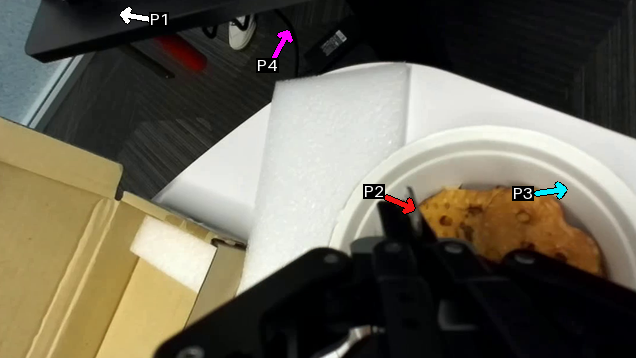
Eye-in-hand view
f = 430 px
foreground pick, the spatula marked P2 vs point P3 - the spatula marked P2
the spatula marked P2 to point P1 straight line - 317 mm
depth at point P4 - 1514 mm
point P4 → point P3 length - 1422 mm
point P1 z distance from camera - 357 mm
